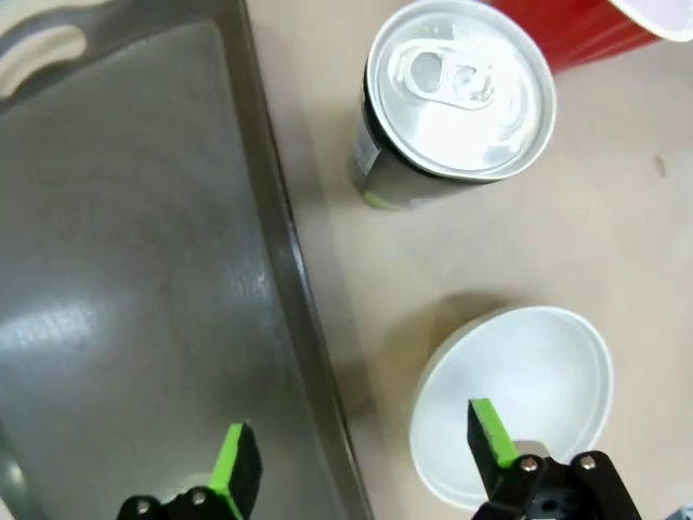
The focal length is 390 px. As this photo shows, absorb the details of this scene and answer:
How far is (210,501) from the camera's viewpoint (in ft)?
0.273

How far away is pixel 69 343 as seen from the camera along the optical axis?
192mm

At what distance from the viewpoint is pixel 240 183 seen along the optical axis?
191 millimetres

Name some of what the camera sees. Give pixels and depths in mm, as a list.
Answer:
- bowl (520,391): 216 mm
- can (460,91): 85 mm

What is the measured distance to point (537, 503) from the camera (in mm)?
80

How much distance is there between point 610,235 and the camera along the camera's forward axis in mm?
211

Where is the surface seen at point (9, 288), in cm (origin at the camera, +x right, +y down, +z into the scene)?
(-21.8, 1.5, 18.6)

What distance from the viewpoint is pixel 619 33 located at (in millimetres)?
112

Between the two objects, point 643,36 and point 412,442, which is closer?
point 643,36

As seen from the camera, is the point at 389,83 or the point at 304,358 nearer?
the point at 389,83

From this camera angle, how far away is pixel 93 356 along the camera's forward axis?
0.194m

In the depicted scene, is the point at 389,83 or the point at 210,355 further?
the point at 210,355

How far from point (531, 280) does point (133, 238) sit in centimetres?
22.2

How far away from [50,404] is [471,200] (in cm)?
29.2

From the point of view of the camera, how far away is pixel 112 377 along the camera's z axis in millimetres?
196

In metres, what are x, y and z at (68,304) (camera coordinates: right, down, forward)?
(-0.163, 0.023, 0.190)

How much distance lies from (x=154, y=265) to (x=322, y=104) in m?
0.122

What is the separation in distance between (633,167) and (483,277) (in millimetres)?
137
